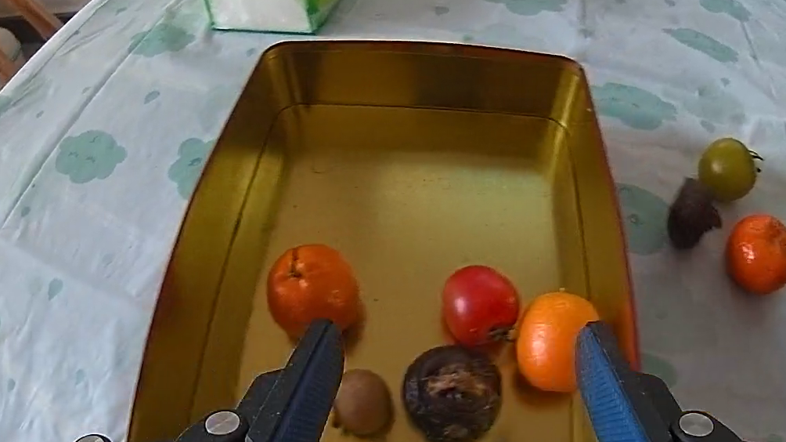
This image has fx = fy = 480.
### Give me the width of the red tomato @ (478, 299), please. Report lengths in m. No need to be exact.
Around 0.03 meters

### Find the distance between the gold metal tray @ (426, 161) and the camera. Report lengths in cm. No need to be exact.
Around 26 centimeters

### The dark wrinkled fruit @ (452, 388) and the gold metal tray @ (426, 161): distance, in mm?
Around 131 millimeters

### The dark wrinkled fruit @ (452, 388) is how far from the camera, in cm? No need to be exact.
Around 17 centimeters

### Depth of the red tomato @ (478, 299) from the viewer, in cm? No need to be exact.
Around 19 centimeters

